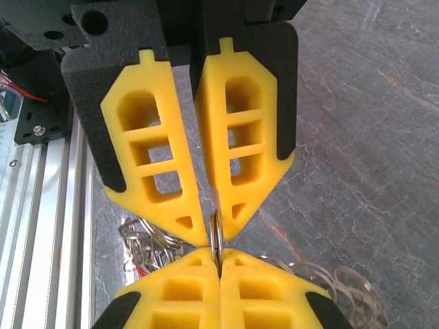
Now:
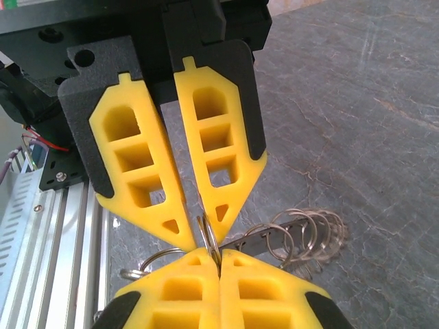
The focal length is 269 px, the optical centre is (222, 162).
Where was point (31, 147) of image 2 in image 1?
[3, 93]
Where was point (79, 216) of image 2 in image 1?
[61, 174]
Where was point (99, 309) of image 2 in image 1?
[85, 271]
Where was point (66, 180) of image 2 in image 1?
[44, 135]
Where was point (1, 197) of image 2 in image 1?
out of view
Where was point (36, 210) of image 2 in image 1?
[11, 165]
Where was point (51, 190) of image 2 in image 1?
[28, 144]
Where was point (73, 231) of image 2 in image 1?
[54, 190]
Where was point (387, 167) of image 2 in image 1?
[385, 146]
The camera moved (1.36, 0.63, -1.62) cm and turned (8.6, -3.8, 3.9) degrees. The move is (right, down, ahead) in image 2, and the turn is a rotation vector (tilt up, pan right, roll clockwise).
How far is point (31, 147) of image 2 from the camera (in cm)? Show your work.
In image 1: (3, 93)
Lens distortion: small
Corrected for the turn = (3, 93) rotated by (-8.6, 3.8, -3.9) degrees = (33, 150)
Shift in y = 150 - 147 = 3 px, too small to triangulate
Depth by eye: about 43.8 cm
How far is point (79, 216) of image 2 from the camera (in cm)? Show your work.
In image 1: (61, 174)
Lens distortion: small
Corrected for the turn = (61, 174) rotated by (-8.6, 3.8, -3.9) degrees = (84, 224)
Shift in y = 224 - 216 = 8 px, too small to triangulate
Depth by eye: about 33.7 cm
